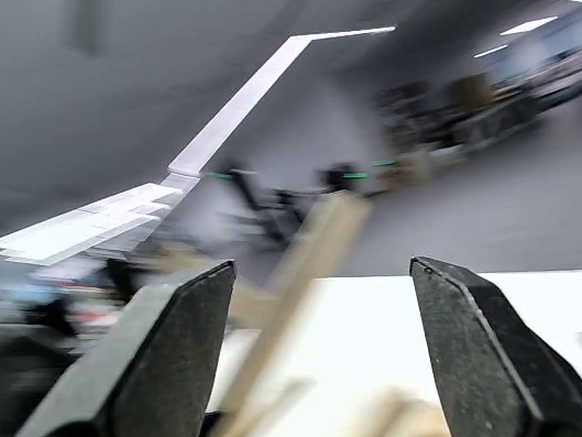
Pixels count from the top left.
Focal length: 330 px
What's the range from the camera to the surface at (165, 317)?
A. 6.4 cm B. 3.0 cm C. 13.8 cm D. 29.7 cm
A
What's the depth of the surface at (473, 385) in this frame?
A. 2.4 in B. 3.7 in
A
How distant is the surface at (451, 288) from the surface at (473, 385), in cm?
2.0 cm
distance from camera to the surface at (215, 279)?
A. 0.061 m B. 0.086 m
B
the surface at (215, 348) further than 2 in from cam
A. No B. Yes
B
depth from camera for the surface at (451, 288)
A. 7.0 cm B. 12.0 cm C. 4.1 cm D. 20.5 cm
A
